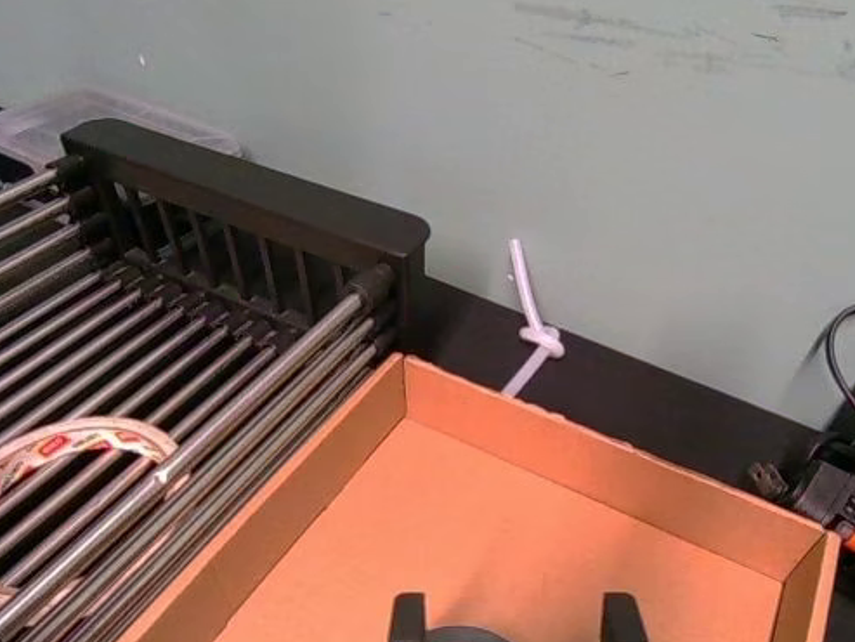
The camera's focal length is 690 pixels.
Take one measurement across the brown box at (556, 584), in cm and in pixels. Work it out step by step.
Actual span ≈ 23.1 cm
Opposite edges: (166, 592), (831, 579)
Span in the image = √((831 - 166)² + (592 - 579)²) = 665 px
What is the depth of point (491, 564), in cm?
28.2
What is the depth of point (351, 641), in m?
0.257
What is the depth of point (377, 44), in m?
0.346
